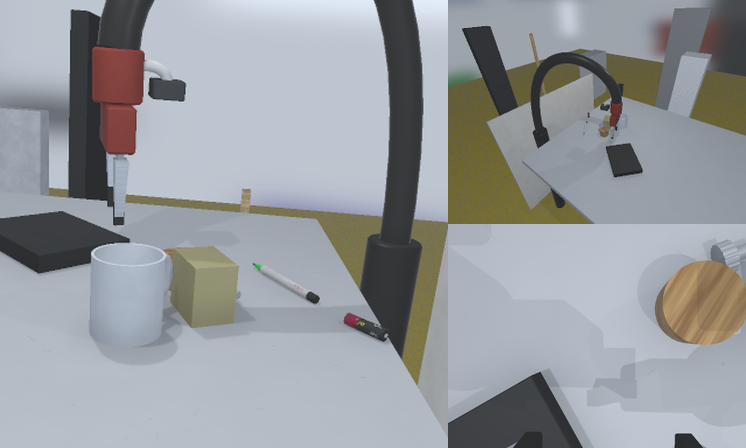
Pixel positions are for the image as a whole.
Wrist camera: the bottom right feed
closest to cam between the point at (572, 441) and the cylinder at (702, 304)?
the cylinder at (702, 304)
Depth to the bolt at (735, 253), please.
about 0.194 m
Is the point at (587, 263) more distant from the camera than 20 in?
no
